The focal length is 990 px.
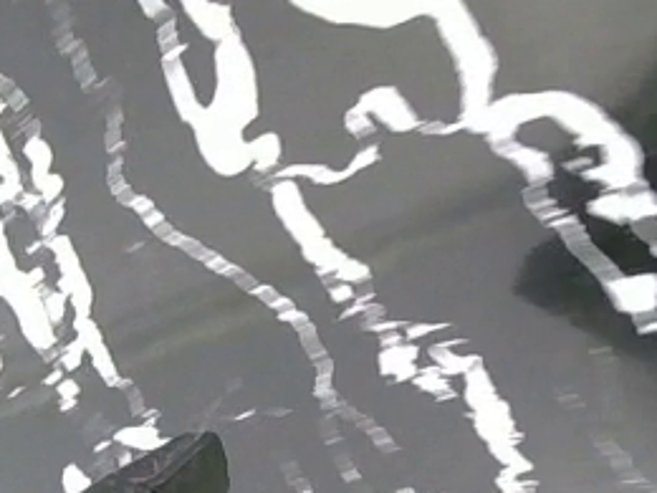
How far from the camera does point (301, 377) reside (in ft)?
0.706

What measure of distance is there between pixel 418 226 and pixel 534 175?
27 mm

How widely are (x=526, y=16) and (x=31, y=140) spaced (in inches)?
5.19

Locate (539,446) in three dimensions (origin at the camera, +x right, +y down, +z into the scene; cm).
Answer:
(4.0, 3.8, 18.4)

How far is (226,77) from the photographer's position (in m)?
0.209

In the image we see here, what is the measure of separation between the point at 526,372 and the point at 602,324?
1.9 cm

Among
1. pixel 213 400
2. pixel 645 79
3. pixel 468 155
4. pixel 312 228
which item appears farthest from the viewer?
pixel 213 400

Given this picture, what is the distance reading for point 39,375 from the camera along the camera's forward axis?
269 mm

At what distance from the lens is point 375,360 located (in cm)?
20.3

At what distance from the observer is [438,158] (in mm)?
183

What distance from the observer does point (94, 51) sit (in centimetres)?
22.9

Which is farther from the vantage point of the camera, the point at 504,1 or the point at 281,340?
the point at 281,340

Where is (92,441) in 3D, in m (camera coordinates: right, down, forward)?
(-0.060, 0.051, 0.264)

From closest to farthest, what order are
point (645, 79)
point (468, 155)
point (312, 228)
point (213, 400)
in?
point (645, 79) < point (468, 155) < point (312, 228) < point (213, 400)

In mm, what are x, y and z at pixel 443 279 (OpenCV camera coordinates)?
(22, 6, 188)

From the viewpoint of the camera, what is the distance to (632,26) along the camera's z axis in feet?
0.513

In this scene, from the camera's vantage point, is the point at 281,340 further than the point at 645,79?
Yes

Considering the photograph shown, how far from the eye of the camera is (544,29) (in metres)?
0.165

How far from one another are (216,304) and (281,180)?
0.036m

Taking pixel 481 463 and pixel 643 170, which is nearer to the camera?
pixel 643 170

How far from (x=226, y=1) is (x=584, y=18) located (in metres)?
0.076

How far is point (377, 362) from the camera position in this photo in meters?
0.202

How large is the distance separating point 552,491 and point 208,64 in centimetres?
11.1
